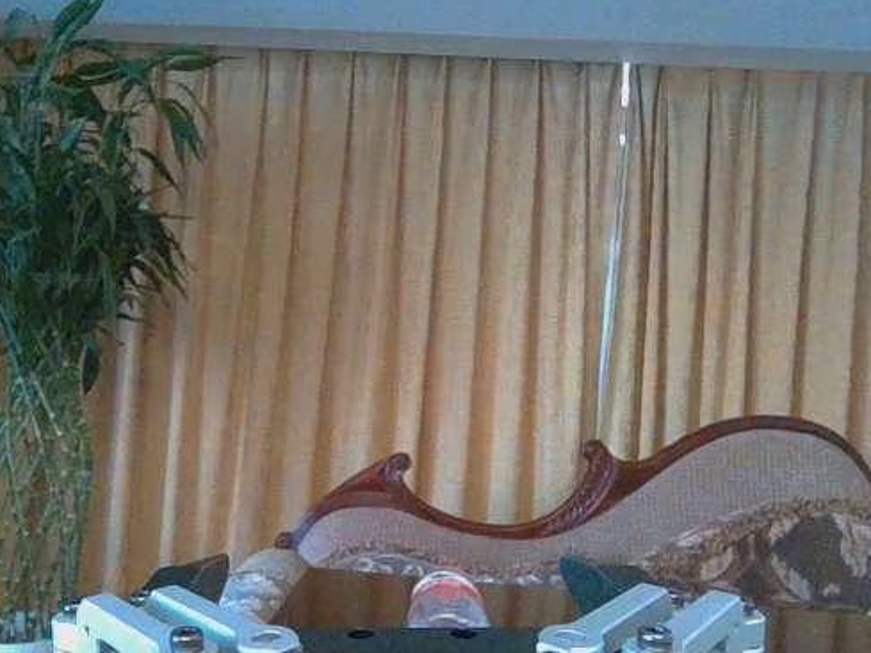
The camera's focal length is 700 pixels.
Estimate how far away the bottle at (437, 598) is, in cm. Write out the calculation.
Physical size ≈ 5.8 cm
Edge pixels: (412, 598), (481, 598)
Size in pixels = 481 − 412 = 69 px
Depth = focal length × physical size ÷ size in pixels = 700 × 5.8 ÷ 69 = 58.8 cm
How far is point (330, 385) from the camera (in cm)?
258.1
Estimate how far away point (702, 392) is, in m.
2.540
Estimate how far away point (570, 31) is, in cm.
233.0
